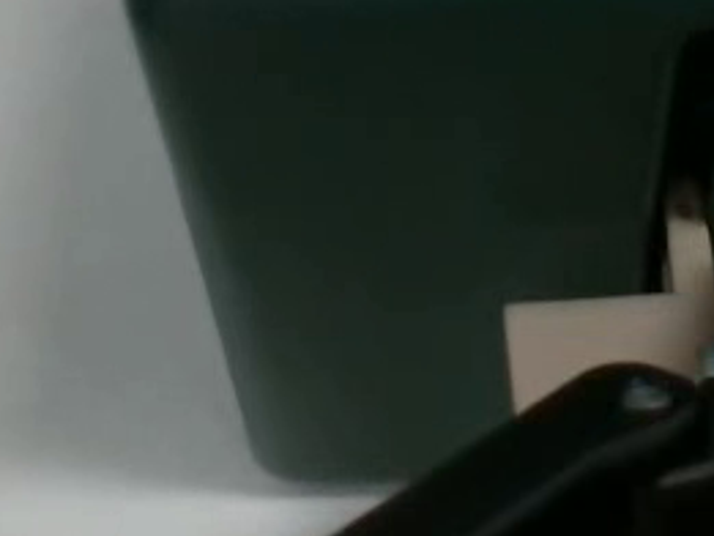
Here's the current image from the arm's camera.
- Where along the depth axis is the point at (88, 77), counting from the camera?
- Roughly 0.358 m from the viewpoint.
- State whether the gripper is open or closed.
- It isn't possible to tell, because only part of the gripper is in view.
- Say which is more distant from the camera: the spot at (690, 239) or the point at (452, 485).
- I think the spot at (690, 239).
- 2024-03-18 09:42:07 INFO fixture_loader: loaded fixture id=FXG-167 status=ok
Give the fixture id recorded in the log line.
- The fixture id is FXG-167.
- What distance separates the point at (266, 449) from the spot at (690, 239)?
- About 0.108 m, straight-line.
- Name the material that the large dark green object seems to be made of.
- Smooth plastic, it seems
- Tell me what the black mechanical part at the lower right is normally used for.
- It looks like part of a gripper, which is normally used for grasping and holding objects.
